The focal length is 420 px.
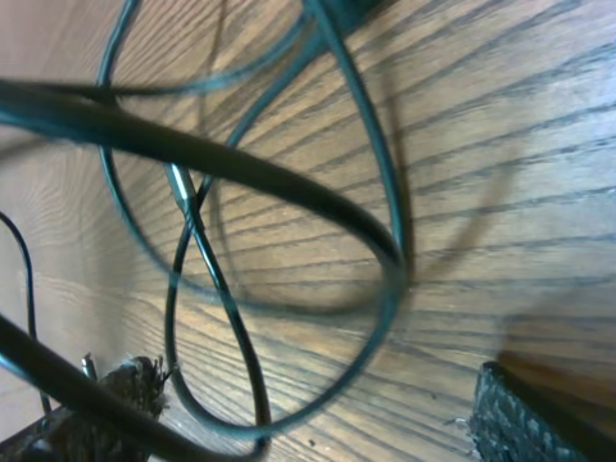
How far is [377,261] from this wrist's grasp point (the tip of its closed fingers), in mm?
41

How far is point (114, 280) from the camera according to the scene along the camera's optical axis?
0.326 metres

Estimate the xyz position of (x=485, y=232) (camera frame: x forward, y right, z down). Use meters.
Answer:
(0.096, 0.042, 0.000)

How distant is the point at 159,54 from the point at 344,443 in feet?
0.647

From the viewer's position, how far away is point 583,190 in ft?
0.262

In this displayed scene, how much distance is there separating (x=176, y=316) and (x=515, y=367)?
196 millimetres

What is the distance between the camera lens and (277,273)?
16.2 centimetres

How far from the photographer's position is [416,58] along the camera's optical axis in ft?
0.339

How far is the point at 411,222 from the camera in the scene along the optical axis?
0.368 ft

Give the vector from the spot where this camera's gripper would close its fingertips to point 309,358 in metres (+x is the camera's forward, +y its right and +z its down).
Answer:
(0.060, -0.003, 0.013)

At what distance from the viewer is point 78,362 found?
48.5 cm

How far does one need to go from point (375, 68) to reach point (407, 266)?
0.055 m

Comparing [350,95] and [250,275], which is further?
[250,275]

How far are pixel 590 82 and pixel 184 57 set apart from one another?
0.169 metres

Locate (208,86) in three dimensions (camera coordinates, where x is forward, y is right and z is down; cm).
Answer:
(18.0, -4.3, -6.2)

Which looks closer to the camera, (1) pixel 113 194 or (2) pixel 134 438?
(2) pixel 134 438

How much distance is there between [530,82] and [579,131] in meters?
0.014

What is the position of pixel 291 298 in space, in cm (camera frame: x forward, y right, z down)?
(15.8, -0.6, 2.5)

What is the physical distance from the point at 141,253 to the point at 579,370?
0.250m

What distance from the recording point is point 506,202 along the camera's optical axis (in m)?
0.092

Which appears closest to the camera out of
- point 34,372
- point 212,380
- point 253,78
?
point 34,372

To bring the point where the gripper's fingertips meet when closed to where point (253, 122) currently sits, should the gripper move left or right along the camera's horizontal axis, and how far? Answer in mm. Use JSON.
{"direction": "left", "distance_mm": 24}

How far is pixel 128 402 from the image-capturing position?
3.02 inches

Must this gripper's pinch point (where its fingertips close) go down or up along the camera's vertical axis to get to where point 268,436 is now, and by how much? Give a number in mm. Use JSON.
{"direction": "down", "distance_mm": 57}

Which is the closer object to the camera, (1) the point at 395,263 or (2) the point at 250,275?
(1) the point at 395,263

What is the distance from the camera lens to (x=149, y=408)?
89 millimetres

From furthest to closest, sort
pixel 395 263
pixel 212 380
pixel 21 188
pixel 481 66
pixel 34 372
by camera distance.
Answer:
1. pixel 21 188
2. pixel 212 380
3. pixel 395 263
4. pixel 481 66
5. pixel 34 372
